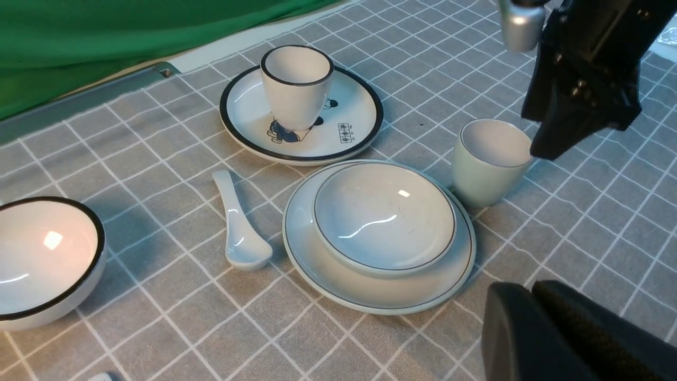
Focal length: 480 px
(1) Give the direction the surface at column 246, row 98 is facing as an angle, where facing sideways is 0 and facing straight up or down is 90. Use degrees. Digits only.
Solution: 69
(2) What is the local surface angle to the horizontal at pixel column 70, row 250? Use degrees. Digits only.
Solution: 41
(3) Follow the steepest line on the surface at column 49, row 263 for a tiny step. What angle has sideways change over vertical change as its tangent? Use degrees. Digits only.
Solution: 75
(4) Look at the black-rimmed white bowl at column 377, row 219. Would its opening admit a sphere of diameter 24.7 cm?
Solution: no
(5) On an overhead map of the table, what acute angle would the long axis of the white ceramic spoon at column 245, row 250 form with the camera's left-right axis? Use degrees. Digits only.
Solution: 61
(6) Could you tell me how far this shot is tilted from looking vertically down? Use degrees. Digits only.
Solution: 43
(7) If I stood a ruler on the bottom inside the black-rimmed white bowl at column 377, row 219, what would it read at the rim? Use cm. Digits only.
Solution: 3.4
